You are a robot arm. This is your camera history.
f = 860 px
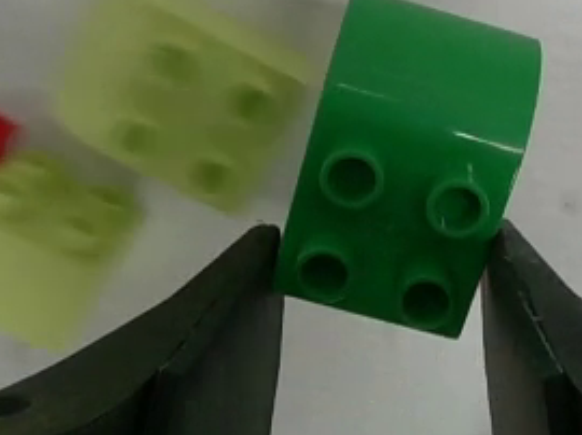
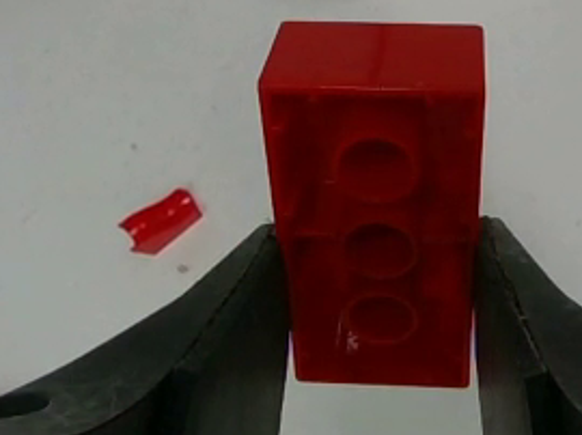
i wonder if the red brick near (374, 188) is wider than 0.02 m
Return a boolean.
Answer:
True
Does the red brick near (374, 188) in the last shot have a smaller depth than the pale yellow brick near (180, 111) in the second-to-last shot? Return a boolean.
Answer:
True
